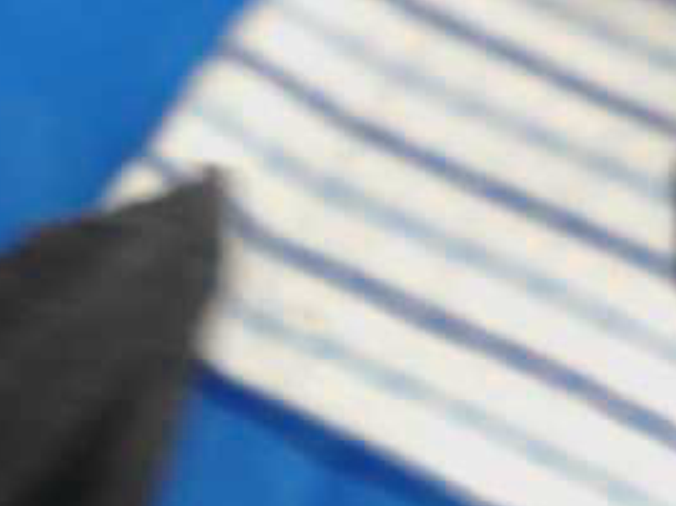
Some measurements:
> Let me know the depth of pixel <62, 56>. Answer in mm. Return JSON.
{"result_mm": 308}
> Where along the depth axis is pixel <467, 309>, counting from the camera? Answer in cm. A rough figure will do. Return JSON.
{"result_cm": 28}
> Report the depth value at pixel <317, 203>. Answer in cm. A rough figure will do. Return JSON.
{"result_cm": 29}
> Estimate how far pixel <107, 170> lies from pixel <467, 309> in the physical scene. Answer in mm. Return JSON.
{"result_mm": 71}
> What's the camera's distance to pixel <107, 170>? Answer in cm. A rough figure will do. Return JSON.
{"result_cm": 30}
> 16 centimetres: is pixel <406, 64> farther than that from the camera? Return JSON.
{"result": true}
